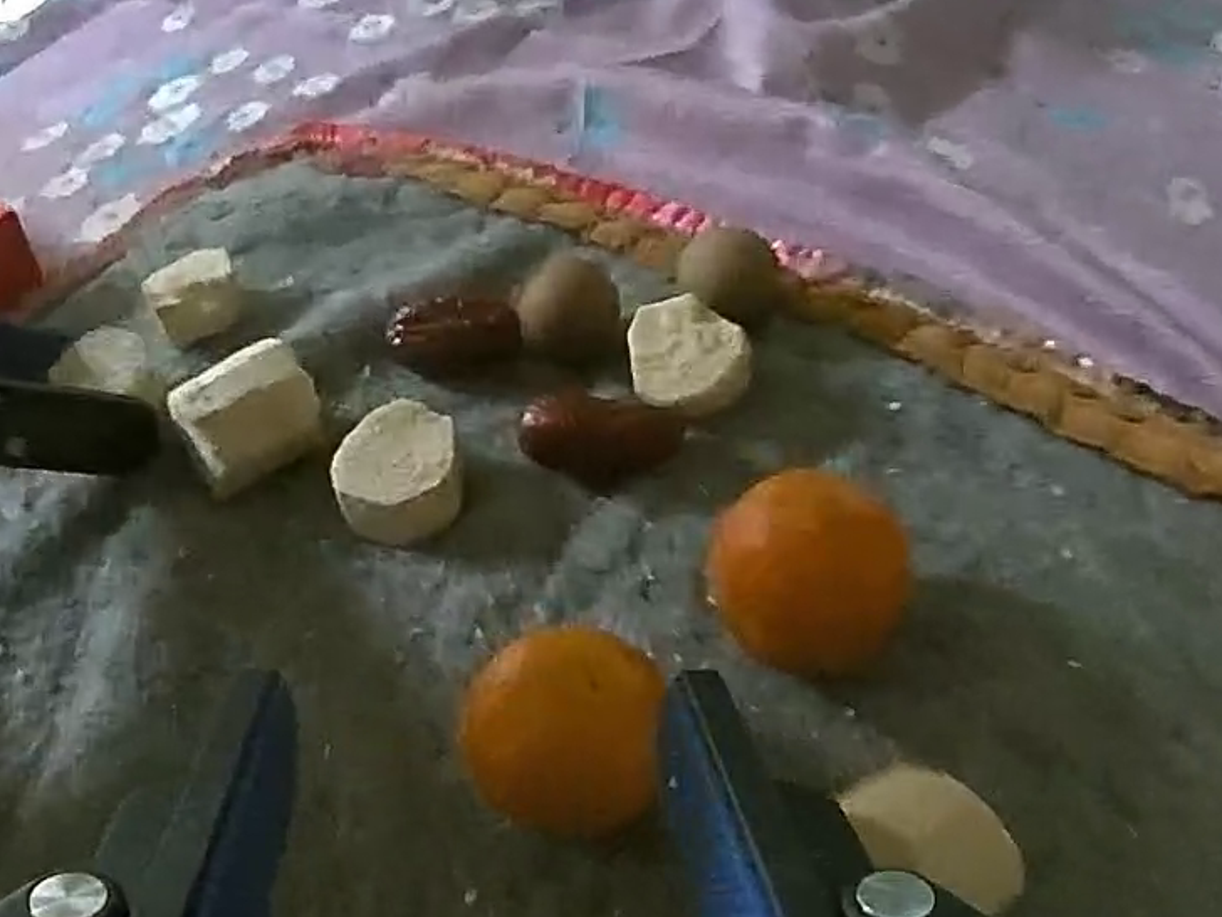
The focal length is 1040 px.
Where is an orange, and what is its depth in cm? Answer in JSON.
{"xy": [808, 566], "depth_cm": 15.3}
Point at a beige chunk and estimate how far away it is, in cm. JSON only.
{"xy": [687, 361], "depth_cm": 20.4}
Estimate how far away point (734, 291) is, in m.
0.212
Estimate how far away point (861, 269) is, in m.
0.227
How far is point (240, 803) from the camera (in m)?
0.091
